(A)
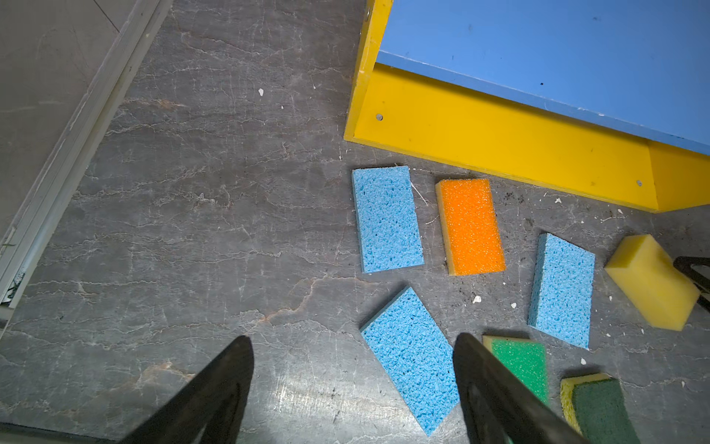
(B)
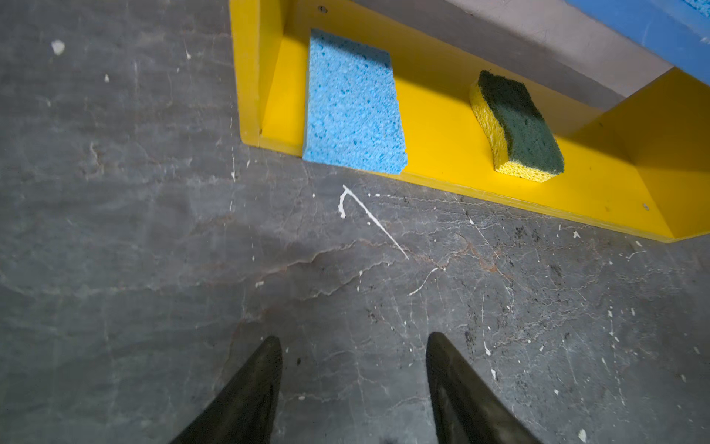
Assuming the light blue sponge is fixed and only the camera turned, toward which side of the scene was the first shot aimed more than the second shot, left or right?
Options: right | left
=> left
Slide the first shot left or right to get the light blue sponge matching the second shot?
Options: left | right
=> left
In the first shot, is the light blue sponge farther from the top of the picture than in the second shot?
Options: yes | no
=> yes
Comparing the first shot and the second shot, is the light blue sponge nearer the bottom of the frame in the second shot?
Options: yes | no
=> no
